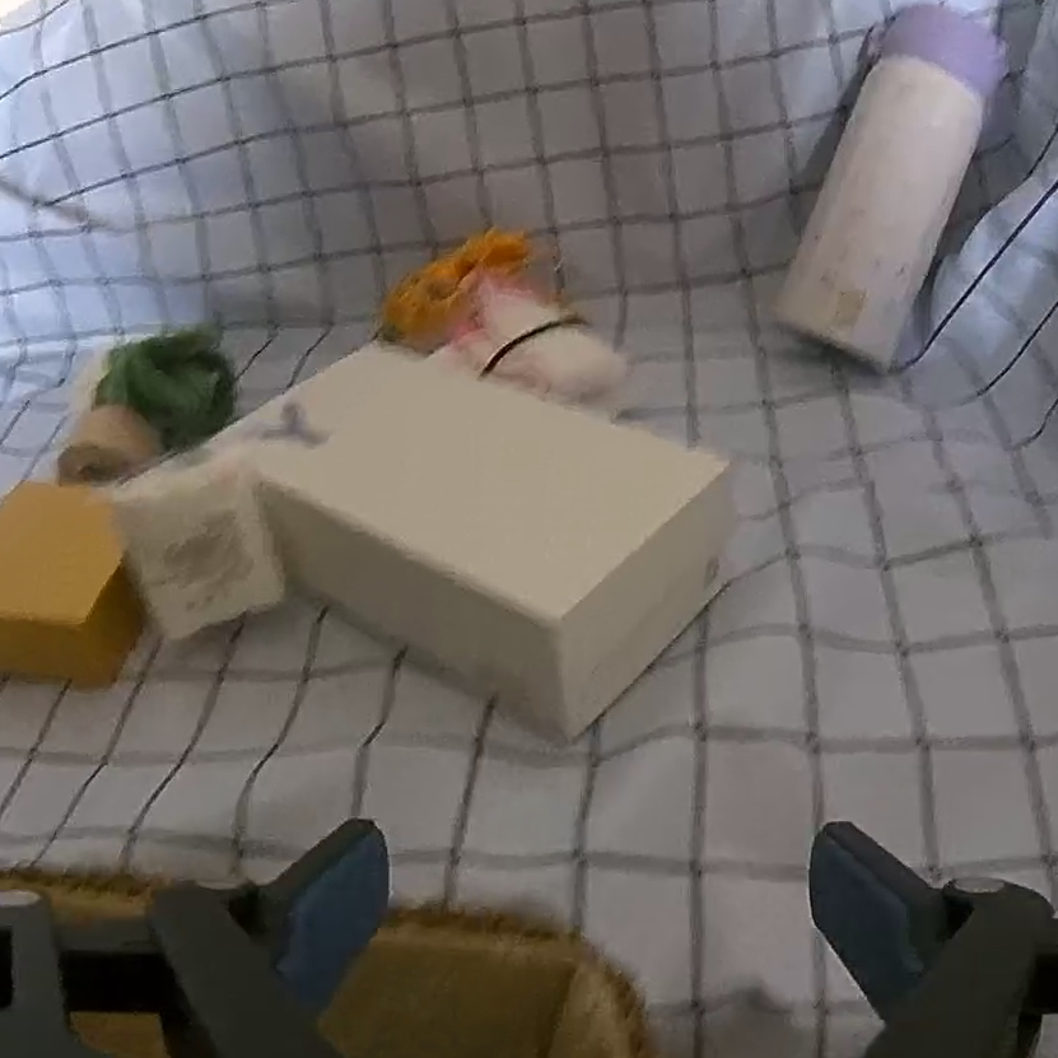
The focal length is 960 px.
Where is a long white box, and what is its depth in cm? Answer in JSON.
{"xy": [506, 544], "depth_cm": 27.8}
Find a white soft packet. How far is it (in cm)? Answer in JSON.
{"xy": [200, 550], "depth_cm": 30.4}
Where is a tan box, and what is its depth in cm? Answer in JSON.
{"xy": [35, 596], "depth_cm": 31.0}
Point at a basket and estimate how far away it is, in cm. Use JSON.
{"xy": [583, 988], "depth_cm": 22.0}
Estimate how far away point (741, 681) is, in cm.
28.5
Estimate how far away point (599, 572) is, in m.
0.266
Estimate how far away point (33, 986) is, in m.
0.065
